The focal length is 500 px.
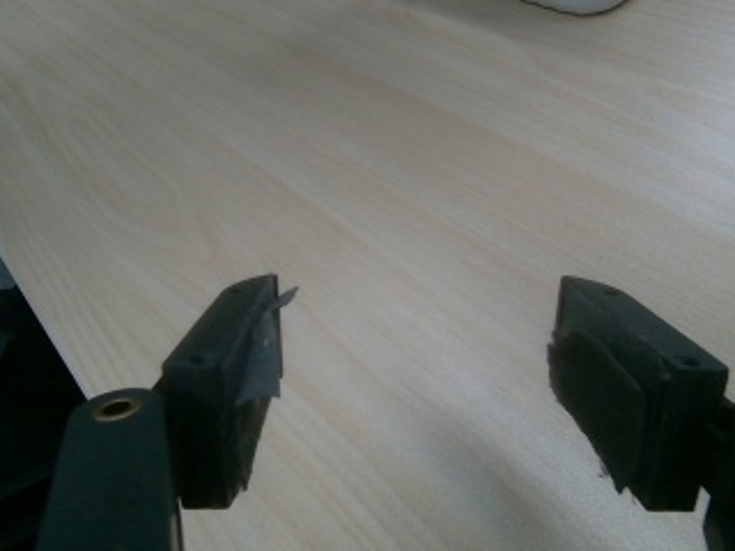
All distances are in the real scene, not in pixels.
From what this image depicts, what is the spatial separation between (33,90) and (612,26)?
33.7 centimetres

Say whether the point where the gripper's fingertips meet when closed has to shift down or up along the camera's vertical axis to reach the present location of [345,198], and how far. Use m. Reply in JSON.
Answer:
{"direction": "up", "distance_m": 0.039}

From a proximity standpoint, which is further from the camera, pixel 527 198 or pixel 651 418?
pixel 527 198

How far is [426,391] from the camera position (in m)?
0.155

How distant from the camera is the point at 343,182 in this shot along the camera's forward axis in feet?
0.711

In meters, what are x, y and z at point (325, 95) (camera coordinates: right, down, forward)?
(-0.022, -0.094, 0.259)

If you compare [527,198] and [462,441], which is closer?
[462,441]

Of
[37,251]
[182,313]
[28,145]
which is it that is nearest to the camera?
[182,313]

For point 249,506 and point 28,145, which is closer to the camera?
point 249,506

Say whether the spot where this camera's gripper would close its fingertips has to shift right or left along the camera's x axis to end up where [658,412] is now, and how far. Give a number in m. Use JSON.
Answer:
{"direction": "right", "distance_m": 0.030}

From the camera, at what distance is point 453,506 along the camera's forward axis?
13.5 centimetres

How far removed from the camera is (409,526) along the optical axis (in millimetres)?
133

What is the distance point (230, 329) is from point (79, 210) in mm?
193

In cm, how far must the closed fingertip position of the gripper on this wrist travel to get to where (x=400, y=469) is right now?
5.8

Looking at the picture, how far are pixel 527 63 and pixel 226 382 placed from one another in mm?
238

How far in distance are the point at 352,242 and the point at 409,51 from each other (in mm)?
136

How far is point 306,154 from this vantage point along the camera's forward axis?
232mm

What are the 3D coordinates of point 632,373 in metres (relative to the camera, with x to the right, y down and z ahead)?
(0.040, 0.015, 0.074)

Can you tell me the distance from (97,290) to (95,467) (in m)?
0.163

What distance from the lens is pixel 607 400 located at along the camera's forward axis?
0.264 feet

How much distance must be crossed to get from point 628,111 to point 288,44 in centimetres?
19.0

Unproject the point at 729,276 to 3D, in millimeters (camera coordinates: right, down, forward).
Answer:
(120, 0, 163)

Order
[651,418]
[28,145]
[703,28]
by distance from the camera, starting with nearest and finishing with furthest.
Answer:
[651,418] < [703,28] < [28,145]

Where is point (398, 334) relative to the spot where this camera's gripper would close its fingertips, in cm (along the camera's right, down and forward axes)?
(0.1, 1.3, 5.7)

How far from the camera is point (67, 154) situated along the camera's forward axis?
0.260 metres

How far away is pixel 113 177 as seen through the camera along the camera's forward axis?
0.242 metres

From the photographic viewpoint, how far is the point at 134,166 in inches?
9.67
